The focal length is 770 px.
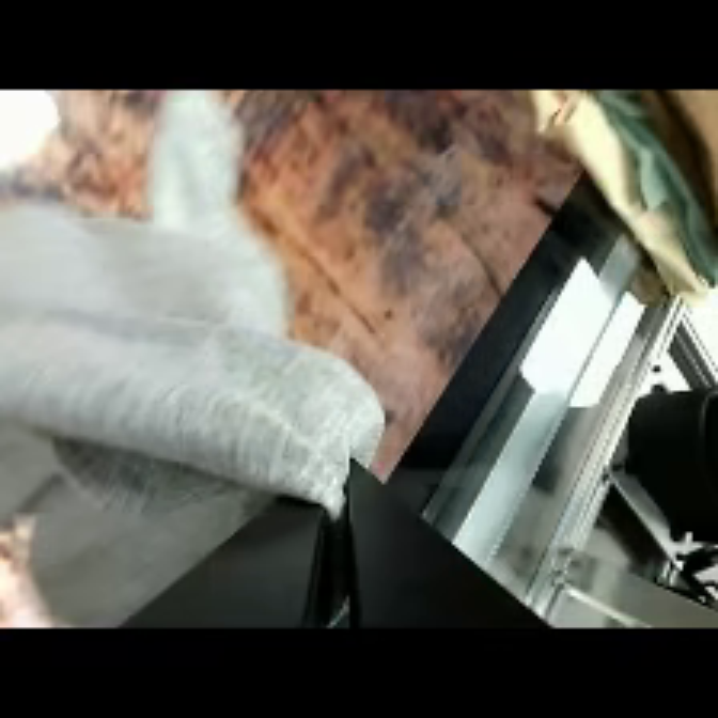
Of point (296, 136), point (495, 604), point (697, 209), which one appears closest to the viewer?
point (495, 604)

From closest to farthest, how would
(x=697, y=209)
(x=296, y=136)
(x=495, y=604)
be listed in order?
1. (x=495, y=604)
2. (x=296, y=136)
3. (x=697, y=209)

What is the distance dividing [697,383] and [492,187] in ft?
1.144

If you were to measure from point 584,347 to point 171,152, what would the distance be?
0.434 m

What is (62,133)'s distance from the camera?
0.433 meters

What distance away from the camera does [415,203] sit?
1.986ft

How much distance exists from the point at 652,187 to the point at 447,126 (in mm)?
243

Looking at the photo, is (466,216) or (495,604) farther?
(466,216)

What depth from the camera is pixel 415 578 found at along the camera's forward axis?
0.389 feet

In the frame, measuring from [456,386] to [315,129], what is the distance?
230mm

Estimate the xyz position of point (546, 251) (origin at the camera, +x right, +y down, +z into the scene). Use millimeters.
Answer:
(197, -111, 716)

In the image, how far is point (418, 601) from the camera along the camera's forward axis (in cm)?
11.3

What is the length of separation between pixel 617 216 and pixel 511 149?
0.545ft

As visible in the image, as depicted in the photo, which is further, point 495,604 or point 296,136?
point 296,136

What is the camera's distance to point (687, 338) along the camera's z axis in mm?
818

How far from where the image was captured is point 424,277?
607 millimetres

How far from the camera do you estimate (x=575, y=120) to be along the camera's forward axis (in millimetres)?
696

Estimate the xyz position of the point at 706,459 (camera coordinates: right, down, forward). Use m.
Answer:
(0.318, 0.076, 0.658)

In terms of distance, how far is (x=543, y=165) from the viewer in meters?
0.718

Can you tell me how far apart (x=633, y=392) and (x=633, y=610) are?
0.246 meters

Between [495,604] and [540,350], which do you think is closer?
[495,604]

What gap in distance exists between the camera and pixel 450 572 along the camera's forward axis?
12.1 cm

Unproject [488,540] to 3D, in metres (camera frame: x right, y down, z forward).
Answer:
(0.122, 0.135, 0.612)
